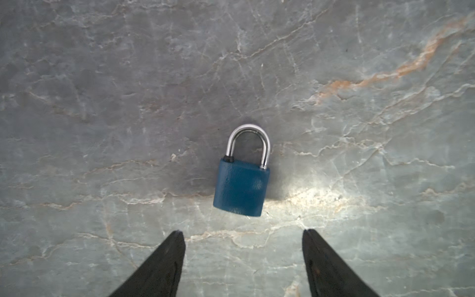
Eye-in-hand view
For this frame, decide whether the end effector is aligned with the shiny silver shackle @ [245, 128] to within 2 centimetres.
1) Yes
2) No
2) No
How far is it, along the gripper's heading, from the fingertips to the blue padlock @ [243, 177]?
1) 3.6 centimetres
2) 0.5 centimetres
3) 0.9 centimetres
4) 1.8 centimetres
1) 3.6 centimetres
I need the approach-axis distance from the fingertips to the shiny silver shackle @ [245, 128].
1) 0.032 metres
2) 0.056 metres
2) 0.056 metres
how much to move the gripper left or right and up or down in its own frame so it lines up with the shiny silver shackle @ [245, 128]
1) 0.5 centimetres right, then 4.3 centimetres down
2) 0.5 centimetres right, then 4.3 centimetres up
2) 0.5 centimetres right, then 4.3 centimetres up
